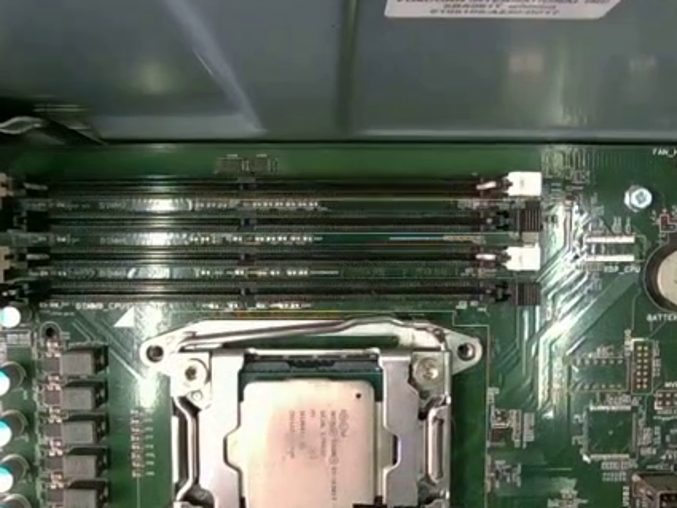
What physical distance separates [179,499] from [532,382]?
11.3 cm

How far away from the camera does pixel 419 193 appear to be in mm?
187

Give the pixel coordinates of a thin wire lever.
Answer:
[314, 328]

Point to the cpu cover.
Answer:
(198, 422)

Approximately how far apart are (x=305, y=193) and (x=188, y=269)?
0.042m

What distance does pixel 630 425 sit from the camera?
0.633 ft

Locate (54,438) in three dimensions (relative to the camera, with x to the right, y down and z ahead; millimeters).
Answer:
(-87, 56, 191)

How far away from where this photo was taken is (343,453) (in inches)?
7.24

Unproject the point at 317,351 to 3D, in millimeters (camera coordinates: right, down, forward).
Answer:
(-6, 29, 185)

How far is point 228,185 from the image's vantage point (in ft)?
0.616

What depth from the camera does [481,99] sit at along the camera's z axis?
5.46 inches

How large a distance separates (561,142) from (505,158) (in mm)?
16

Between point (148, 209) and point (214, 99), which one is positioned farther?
point (148, 209)

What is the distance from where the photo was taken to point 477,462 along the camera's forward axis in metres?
0.193

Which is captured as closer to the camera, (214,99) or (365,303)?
(214,99)

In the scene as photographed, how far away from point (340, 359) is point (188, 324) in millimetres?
47

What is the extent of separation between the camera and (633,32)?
0.303ft

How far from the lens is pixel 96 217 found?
18.7 centimetres
